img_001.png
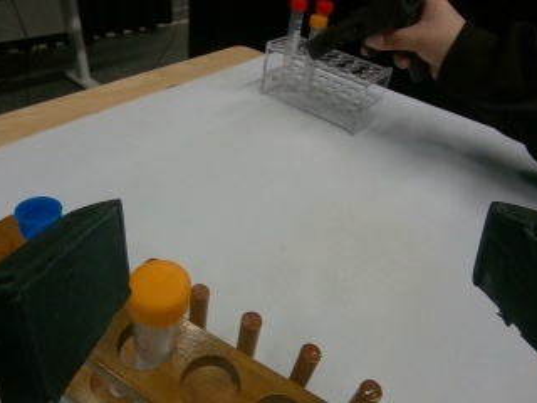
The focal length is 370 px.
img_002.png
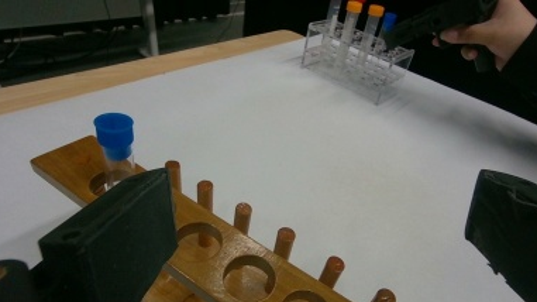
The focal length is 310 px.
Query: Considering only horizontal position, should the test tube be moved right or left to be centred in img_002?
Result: Left
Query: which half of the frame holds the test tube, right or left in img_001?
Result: Left
